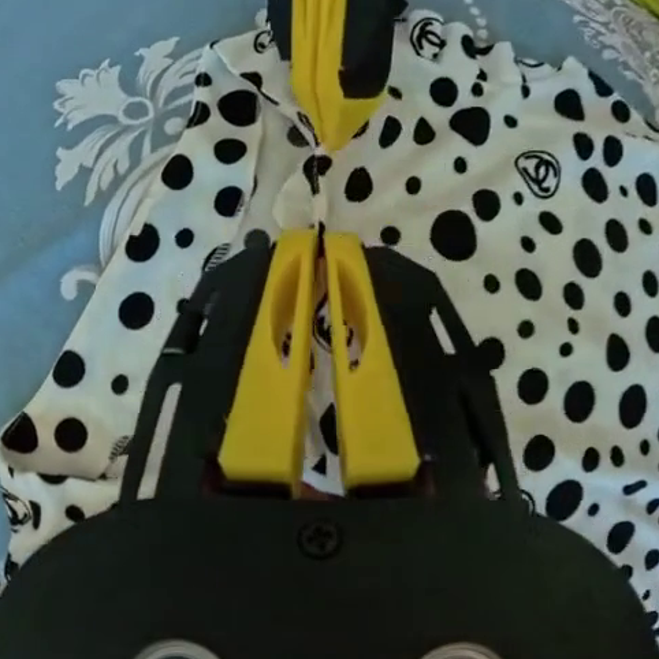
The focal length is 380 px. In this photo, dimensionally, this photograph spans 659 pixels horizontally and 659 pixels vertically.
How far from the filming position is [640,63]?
21.6 cm

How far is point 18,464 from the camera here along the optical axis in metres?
0.135

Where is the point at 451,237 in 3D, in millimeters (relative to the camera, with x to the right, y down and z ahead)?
(58, -42, 173)

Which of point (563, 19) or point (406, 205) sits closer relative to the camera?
point (406, 205)

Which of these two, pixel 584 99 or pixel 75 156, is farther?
pixel 584 99

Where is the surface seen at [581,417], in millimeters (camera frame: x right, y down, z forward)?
(130, 51, 176)

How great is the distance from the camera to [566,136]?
7.22 inches

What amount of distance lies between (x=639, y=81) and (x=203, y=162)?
35.1 cm

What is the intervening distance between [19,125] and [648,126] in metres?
0.414

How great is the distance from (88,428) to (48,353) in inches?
1.56

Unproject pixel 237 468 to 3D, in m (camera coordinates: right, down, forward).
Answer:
(-0.016, 0.026, 0.067)

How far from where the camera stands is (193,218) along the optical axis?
157 millimetres

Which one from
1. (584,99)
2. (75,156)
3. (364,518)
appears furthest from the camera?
(584,99)

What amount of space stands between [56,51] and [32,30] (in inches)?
1.53

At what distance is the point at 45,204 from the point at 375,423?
0.610 ft

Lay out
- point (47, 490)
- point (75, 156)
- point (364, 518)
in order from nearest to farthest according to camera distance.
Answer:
1. point (364, 518)
2. point (47, 490)
3. point (75, 156)

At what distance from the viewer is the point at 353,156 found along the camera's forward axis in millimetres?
168

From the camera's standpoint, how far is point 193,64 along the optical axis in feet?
0.547

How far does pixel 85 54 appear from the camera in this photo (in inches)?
6.24

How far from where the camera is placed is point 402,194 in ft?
0.562

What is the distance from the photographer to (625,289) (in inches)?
7.27

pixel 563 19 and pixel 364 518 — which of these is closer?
pixel 364 518

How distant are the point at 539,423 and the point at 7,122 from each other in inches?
12.99
